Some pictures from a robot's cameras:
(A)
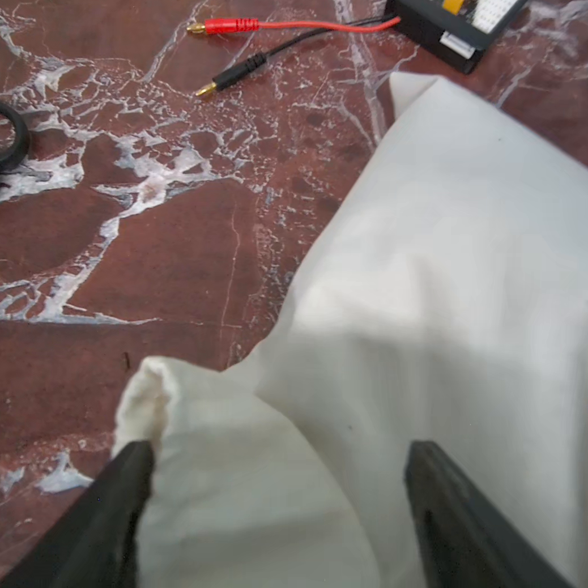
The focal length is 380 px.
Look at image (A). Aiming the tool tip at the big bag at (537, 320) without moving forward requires 6.8 centimetres to the right and 2.6 centimetres up.
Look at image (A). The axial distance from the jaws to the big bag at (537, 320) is 1.9 centimetres.
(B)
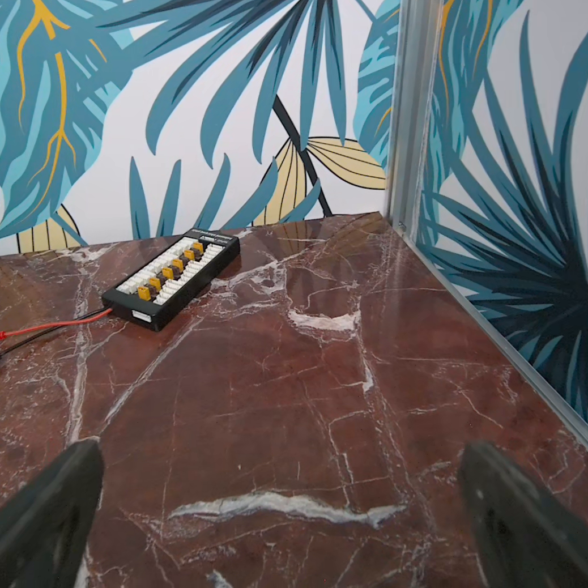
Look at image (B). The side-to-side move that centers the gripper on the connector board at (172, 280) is 10.9 centimetres to the left.
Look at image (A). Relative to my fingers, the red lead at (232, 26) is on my left.
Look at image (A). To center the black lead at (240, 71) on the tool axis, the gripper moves 2.5 centimetres to the left and 7.1 centimetres up.
